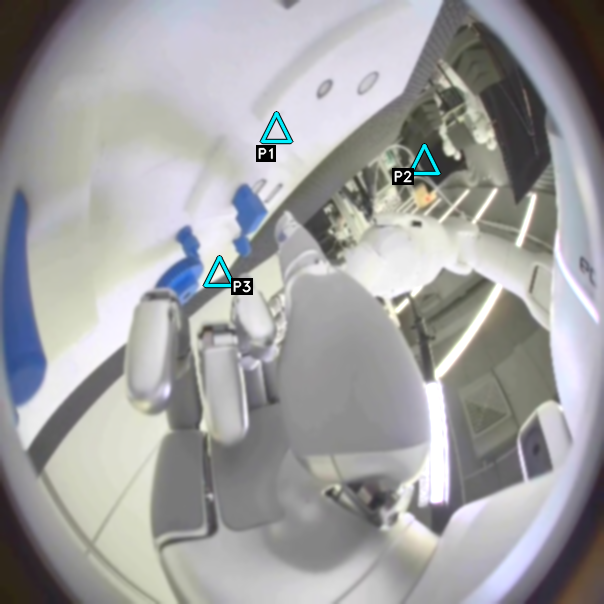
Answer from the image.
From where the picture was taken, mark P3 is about 275 mm away.
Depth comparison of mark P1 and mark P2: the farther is mark P2.
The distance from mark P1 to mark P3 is 226 mm.
